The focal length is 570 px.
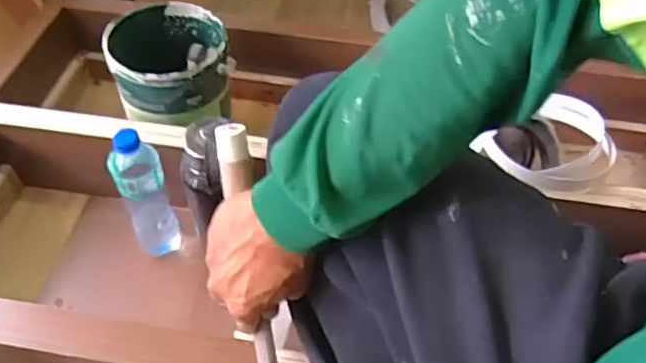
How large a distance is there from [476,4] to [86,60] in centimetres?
84.2

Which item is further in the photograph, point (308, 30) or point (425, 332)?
point (308, 30)

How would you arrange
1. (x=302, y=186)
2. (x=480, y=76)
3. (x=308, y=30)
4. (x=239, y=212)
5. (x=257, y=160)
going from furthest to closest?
(x=308, y=30) > (x=257, y=160) > (x=239, y=212) > (x=302, y=186) > (x=480, y=76)

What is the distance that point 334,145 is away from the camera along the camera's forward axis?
403mm

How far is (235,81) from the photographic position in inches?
39.49

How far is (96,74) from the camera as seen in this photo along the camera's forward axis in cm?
101.1

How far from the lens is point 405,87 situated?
1.209 feet

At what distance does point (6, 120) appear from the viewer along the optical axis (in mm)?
769

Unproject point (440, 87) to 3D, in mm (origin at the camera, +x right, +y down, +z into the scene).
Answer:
(74, -59, 357)

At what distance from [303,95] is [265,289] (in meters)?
0.177

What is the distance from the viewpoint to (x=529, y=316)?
409mm

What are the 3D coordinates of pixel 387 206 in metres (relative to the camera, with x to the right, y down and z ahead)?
(0.048, 0.019, 0.425)

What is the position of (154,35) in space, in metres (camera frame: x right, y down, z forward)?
(-0.255, -0.221, 0.859)

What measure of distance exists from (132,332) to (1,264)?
30.3 centimetres

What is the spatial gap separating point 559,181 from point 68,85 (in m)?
0.820

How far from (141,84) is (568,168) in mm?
585

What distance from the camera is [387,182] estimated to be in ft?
1.367

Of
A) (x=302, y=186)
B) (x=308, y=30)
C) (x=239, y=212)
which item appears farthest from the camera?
(x=308, y=30)

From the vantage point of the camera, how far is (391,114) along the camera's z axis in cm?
37.9

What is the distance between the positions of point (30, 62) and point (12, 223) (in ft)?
0.967

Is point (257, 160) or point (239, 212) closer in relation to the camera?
point (239, 212)

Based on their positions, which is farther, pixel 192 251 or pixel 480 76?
pixel 192 251

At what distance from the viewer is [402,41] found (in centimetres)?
36.2
